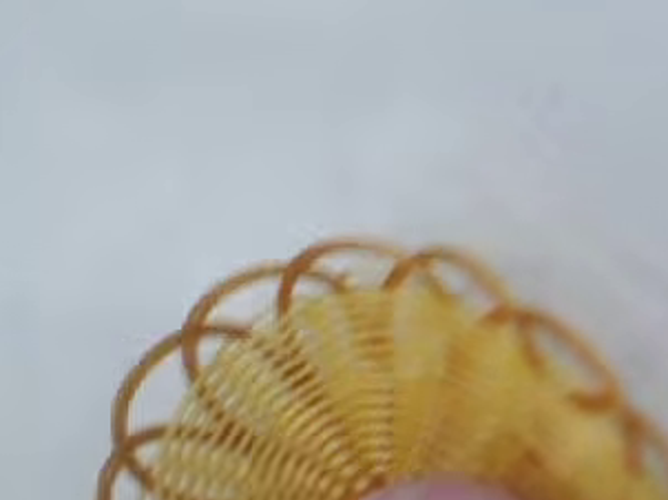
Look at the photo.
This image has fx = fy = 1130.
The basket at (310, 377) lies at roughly 0.27 meters from the camera.
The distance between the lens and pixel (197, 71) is 0.35 meters.
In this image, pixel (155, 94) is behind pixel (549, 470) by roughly 0.10 meters.
